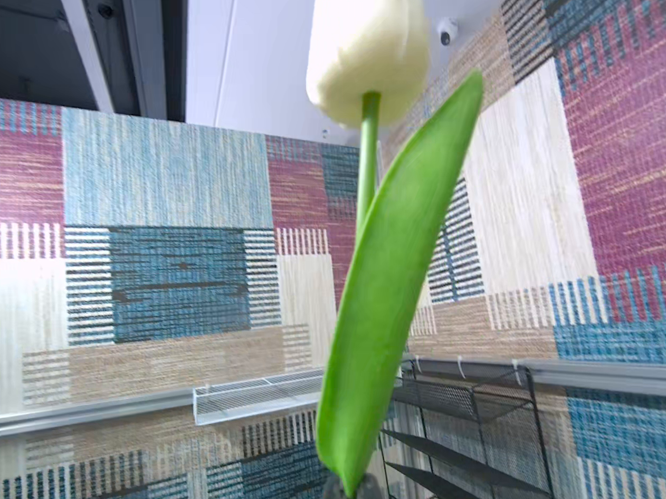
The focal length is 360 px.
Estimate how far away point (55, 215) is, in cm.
65.7
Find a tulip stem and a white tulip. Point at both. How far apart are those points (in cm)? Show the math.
Tulip stem: at (371, 98), depth ≈ 10.2 cm
White tulip: at (371, 26), depth ≈ 9.2 cm
Difference across the image ≈ 1.2 cm
Depth difference = 10.2 − 9.2 = 1.0 cm
Distance = √(difference across the image² + depth difference²) = √(1.2² + 1.0²) = 1.6 cm
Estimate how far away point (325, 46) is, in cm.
10.1
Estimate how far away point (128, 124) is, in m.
0.73
